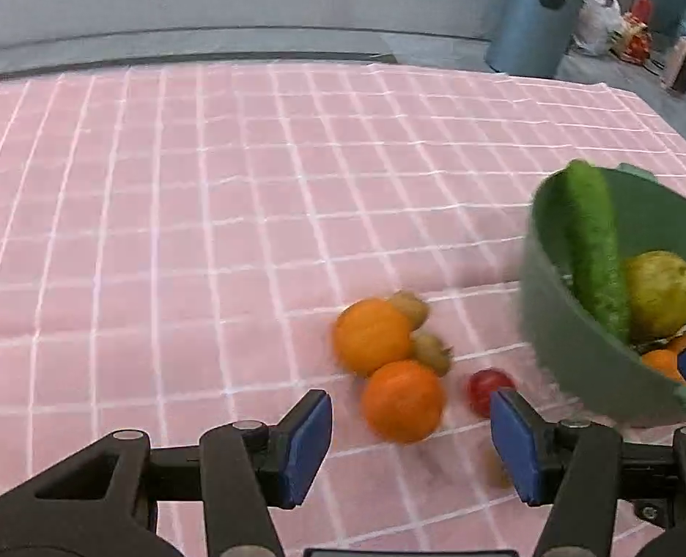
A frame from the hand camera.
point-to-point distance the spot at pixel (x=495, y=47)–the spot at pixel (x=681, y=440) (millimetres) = 1772
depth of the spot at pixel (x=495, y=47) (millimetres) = 1616
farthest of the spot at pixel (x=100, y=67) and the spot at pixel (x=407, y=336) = spot at pixel (x=100, y=67)
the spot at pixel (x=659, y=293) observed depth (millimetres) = 309
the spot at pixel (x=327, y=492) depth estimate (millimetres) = 259
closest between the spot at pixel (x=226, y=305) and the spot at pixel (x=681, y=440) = spot at pixel (x=681, y=440)
